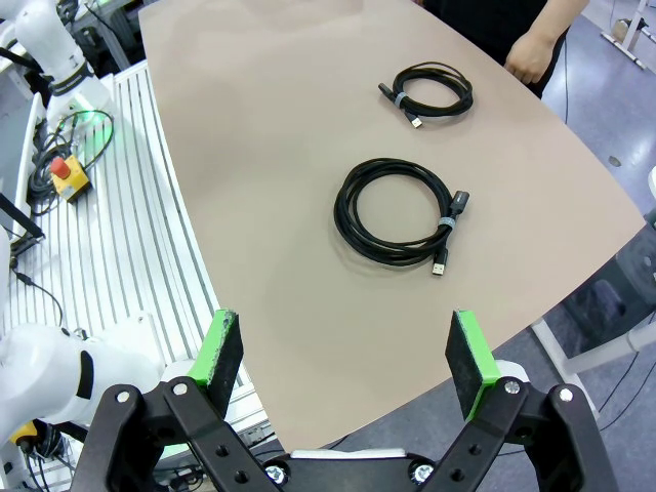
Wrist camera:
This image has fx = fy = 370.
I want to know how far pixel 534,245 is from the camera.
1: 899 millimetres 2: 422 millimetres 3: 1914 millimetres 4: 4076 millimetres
2
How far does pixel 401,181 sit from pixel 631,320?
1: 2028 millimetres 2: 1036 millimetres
2
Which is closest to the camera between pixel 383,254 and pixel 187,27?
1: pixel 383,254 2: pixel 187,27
1
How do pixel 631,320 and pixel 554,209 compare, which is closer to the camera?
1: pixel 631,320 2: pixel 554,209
2
